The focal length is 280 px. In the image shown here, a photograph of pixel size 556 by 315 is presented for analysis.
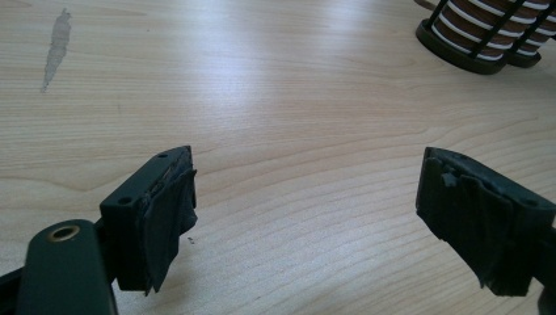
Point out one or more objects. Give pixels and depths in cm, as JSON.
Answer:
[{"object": "holder bases", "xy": [454, 55], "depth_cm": 30.7}, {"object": "grey scuff", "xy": [58, 45], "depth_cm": 17.6}]

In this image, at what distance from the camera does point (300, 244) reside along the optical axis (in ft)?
0.42

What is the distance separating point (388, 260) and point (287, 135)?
86 millimetres

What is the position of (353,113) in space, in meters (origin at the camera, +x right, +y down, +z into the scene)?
(0.055, -0.031, 0.203)

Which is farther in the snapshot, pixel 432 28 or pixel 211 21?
pixel 432 28

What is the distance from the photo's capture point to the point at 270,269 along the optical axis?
0.382ft

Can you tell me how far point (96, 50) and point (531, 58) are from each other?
0.48 meters

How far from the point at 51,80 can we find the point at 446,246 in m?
0.23

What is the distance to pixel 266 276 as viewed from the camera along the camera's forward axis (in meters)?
0.11

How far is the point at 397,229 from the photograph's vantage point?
0.14 m

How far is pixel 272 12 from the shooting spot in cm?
28.4

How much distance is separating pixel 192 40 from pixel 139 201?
184 millimetres

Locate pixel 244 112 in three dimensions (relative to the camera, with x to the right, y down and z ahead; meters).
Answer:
(-0.020, -0.028, 0.176)

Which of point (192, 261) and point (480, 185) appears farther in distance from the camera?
point (192, 261)

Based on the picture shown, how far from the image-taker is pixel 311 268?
12.1 cm

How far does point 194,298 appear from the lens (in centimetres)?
10.3

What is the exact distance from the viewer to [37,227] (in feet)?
0.35

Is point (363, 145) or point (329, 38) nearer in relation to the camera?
point (363, 145)
